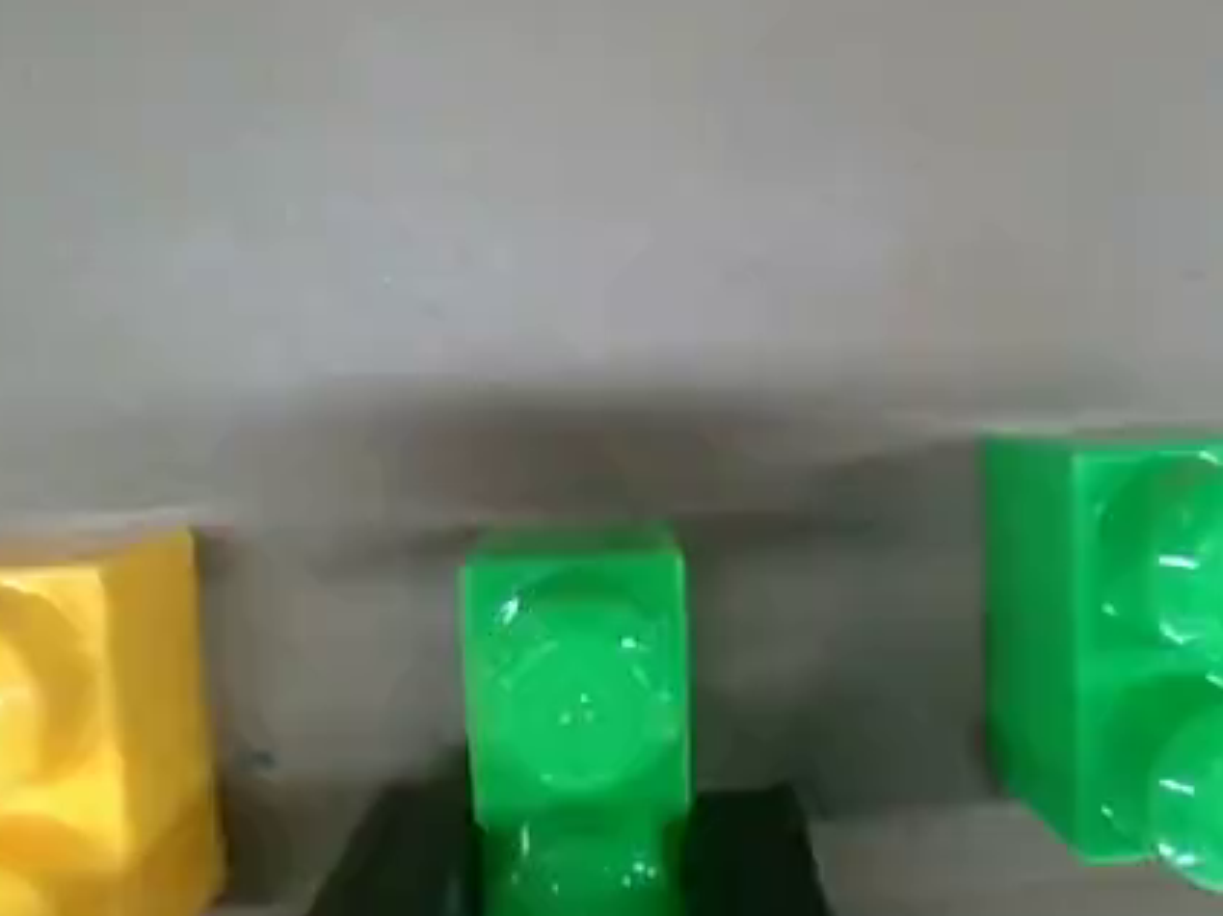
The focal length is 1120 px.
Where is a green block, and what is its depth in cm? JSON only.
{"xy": [1155, 567], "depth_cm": 15.1}
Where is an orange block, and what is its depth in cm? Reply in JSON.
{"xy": [10, 706], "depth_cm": 13.3}
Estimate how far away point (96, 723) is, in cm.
14.9
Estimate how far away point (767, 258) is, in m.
0.190
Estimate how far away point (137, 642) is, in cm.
15.9
